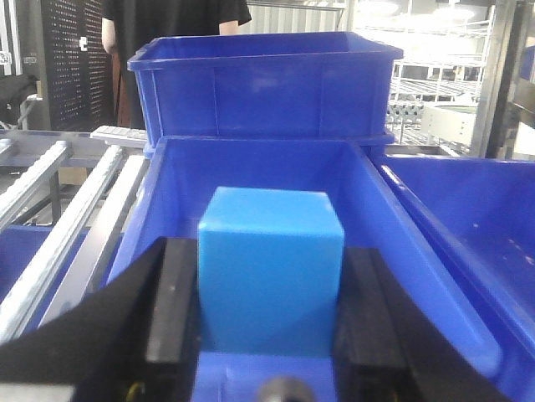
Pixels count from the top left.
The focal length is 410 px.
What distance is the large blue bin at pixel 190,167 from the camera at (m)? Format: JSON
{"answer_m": 0.721}
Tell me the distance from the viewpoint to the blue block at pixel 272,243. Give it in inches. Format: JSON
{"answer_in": 3.8}
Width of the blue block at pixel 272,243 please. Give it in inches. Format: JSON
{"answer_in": 1.3}
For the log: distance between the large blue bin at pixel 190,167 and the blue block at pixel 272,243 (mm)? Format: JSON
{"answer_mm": 636}
